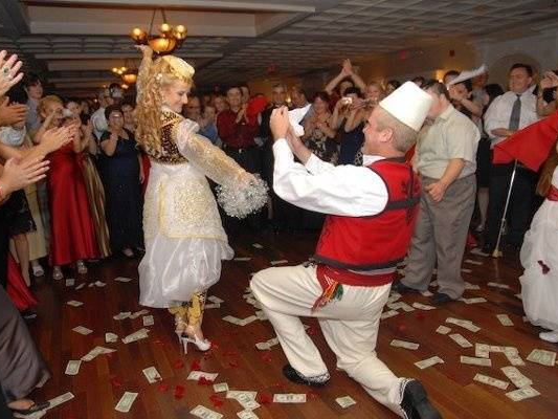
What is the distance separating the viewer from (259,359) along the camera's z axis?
3.08 m

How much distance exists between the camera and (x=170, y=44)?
307 inches

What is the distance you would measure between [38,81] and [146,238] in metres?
3.55

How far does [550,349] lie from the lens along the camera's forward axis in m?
3.06

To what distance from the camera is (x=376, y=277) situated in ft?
7.71

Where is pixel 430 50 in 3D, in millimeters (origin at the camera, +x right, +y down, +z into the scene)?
(4218, -4406, 12315)

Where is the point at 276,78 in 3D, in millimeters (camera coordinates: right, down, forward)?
(-91, -5800, 19643)

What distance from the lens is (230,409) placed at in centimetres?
256

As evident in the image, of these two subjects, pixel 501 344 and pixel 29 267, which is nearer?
pixel 501 344

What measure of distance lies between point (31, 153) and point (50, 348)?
5.93 feet

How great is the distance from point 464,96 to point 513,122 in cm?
66

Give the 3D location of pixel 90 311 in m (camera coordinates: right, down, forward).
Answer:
(-1.69, 0.91, 4.00)

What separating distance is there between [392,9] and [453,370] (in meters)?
7.05

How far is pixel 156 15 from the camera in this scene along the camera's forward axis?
380 inches

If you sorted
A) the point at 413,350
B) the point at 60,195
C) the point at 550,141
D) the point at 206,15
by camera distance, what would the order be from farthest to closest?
the point at 206,15
the point at 60,195
the point at 550,141
the point at 413,350

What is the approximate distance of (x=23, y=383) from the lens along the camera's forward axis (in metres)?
2.50

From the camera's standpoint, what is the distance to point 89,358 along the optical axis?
3175mm

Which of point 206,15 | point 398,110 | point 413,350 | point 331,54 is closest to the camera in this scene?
point 398,110

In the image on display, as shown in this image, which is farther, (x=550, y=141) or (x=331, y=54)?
(x=331, y=54)

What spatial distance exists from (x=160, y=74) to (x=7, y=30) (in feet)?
25.7

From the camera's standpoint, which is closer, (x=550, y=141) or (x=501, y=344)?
(x=501, y=344)

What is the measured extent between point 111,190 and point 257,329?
282 cm

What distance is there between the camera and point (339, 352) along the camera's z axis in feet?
8.70
